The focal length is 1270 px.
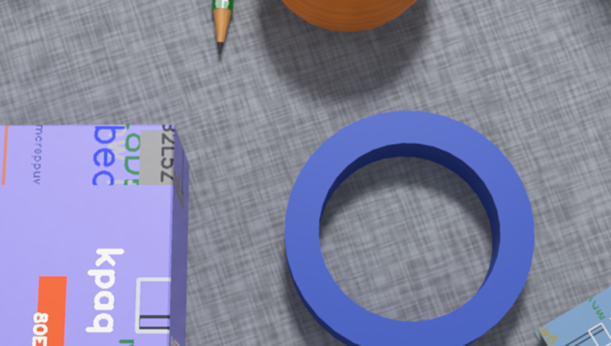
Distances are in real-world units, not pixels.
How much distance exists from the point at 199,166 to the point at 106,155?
0.074 metres

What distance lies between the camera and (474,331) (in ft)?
1.712

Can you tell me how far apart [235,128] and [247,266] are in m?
0.062

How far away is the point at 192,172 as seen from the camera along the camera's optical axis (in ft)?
1.845

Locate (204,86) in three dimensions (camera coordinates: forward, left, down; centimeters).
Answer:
(57.2, 4.5, -3.9)

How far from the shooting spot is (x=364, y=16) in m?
0.534

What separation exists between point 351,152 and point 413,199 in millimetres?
40

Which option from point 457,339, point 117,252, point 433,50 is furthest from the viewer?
point 433,50

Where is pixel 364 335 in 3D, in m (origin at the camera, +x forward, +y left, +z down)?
(0.521, -0.024, 0.067)

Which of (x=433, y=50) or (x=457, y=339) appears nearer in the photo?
(x=457, y=339)

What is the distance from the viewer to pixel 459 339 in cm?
52.1

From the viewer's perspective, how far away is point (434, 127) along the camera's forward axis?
1.779 ft

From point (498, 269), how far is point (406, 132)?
7.0cm

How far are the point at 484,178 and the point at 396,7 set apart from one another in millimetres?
81

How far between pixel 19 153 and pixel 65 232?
0.037 metres

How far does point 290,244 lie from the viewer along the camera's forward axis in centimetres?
53.0

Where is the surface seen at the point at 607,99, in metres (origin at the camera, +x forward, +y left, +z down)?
(0.570, -0.135, -0.033)

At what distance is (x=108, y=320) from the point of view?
0.481 m

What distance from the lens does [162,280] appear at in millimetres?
484

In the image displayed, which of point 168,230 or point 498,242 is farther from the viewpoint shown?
point 498,242

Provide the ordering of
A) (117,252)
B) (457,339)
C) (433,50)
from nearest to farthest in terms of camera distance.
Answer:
(117,252) < (457,339) < (433,50)

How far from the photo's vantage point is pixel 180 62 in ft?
1.885
